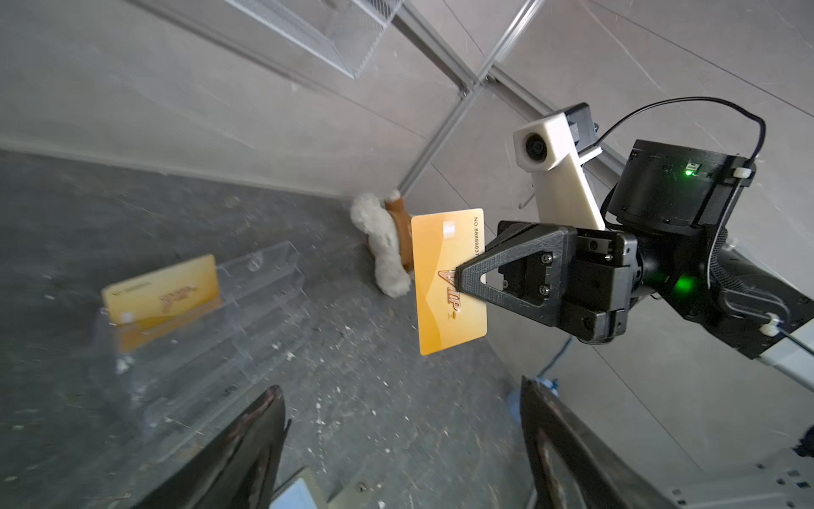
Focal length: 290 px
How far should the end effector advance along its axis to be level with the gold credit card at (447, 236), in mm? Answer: 108 millimeters
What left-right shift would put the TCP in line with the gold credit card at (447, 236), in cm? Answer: 2.8 centimeters right
